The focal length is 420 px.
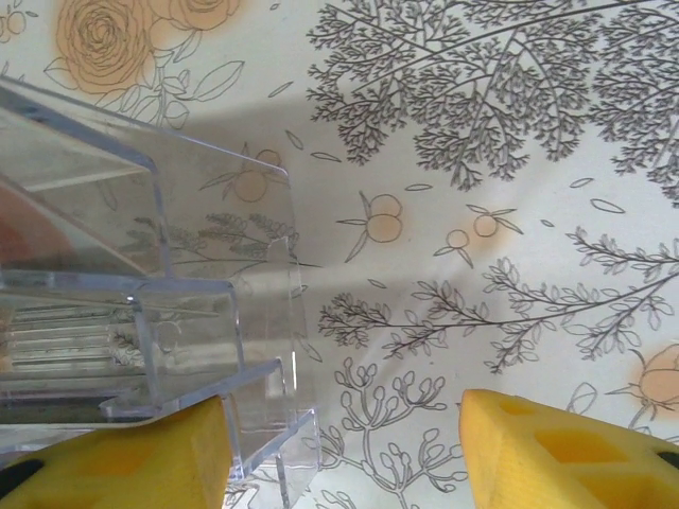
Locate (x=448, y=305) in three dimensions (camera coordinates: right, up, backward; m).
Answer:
(0.033, -0.016, -0.128)

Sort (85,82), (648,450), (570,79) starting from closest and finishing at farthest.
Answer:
(648,450), (570,79), (85,82)

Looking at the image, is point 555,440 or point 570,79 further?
point 570,79

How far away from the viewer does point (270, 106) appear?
0.135m

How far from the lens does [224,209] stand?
114 millimetres

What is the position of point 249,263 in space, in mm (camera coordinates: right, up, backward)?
(-27, -3, -121)

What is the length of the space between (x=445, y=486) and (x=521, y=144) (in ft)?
0.358

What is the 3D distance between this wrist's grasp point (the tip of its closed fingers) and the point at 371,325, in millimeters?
43

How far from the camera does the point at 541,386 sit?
0.406ft

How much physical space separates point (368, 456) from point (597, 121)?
0.407 feet

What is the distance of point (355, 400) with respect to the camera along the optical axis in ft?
0.449

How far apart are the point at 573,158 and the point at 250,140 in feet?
0.324

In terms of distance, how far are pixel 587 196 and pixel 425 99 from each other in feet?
0.179

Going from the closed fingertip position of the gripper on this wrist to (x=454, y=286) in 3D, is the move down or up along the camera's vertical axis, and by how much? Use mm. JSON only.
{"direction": "up", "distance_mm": 26}

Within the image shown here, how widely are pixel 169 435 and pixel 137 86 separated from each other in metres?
0.124

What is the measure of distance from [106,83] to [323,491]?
0.535 feet

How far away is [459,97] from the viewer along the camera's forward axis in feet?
0.401

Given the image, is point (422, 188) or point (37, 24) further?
point (37, 24)

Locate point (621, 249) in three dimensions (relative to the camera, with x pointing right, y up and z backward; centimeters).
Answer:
(7.9, 0.1, -11.6)

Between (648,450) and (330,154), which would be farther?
(330,154)

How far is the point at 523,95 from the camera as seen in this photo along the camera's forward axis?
119 millimetres

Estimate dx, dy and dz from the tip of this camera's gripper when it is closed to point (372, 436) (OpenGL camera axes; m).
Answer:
(0.009, -0.025, -0.043)

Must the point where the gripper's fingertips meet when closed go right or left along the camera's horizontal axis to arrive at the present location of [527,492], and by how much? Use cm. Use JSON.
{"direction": "right", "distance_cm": 2.7}

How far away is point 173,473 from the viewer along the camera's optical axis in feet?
0.207

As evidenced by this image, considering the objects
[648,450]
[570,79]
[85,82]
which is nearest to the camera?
[648,450]

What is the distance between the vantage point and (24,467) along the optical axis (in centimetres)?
6.4

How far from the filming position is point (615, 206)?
116mm
